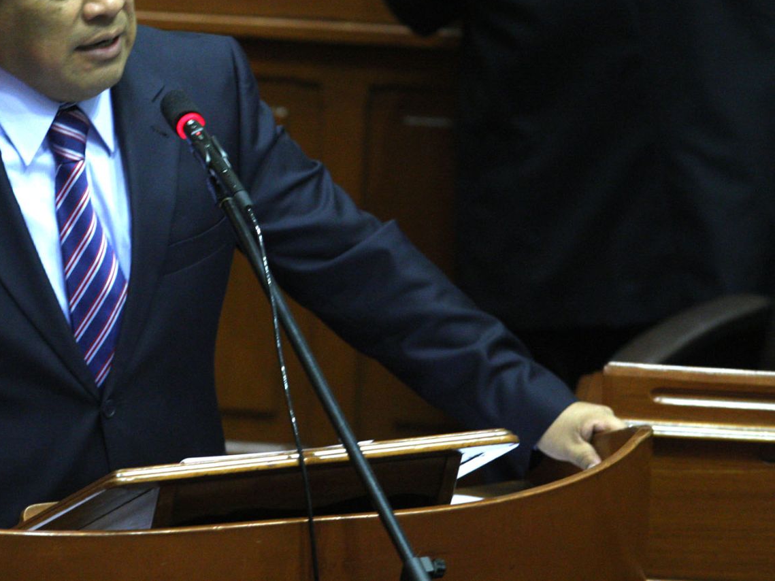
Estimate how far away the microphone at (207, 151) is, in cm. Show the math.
Edge pixels: (167, 92), (249, 208)
Real size parallel to the image plane ~ 13.6 cm
Size in pixels = sqrt((249 - 167)**2 + (208 - 92)**2) = 142 px
Focal length ~ 9650 px
Distance from the camera = focal length * real size / size in pixels = 9650 * 13.6 / 142 = 924.2 cm
